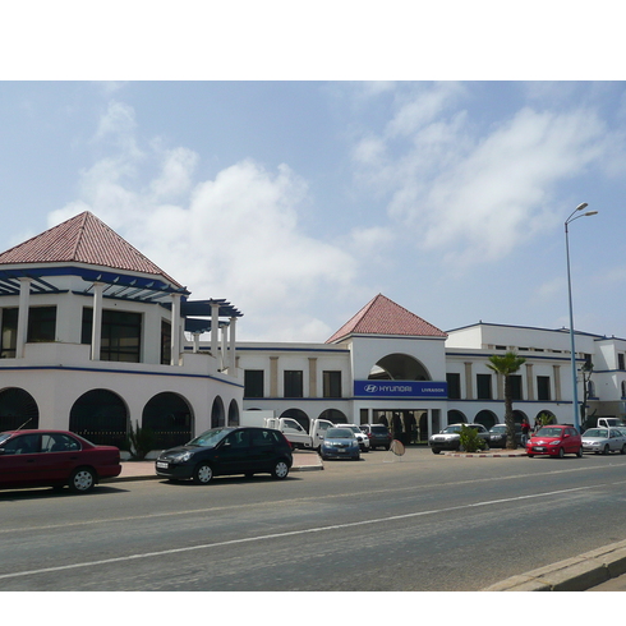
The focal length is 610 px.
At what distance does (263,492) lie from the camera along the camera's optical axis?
1432cm

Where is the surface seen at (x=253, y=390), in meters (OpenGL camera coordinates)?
(-4.29, -5.59, -43.89)

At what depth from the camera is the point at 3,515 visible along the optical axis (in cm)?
1062

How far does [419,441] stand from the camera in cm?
4682

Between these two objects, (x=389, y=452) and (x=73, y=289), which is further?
(x=389, y=452)

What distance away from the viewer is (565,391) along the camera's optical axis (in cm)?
5242

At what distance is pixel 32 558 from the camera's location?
7.17 m

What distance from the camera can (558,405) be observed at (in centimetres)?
5160

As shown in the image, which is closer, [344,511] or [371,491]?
[344,511]

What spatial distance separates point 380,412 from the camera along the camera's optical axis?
1862 inches

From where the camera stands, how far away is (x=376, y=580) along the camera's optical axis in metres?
6.29

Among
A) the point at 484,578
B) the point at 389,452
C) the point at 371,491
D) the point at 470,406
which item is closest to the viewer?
the point at 484,578

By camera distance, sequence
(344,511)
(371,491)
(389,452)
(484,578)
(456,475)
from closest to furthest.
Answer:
(484,578) → (344,511) → (371,491) → (456,475) → (389,452)

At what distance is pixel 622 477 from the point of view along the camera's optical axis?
18.3m

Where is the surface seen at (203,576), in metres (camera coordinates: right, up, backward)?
(-1.16, -2.80, -6.37)

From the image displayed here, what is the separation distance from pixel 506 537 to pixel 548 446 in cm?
2158

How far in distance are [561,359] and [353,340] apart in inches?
794

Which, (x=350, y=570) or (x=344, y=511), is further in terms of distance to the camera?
(x=344, y=511)

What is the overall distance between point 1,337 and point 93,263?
5596mm

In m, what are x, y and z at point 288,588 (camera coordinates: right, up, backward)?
(-0.25, -2.73, -5.97)

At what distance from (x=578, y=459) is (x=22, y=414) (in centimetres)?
2361

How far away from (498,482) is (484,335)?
38.4m

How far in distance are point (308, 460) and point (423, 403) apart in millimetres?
21122
